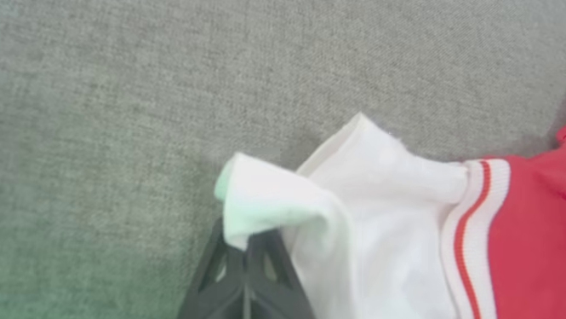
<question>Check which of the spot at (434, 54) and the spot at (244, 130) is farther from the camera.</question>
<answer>spot at (434, 54)</answer>
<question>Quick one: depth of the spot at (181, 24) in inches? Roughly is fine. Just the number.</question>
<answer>5</answer>
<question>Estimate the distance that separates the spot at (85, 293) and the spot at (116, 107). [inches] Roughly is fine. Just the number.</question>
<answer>2</answer>
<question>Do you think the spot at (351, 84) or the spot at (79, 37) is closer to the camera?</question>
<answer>spot at (79, 37)</answer>
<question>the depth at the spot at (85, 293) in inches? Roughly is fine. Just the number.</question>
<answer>4</answer>
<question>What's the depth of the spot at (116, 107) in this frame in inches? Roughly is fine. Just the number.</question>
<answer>4</answer>
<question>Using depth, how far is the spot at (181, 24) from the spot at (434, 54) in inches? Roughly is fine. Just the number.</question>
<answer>4</answer>
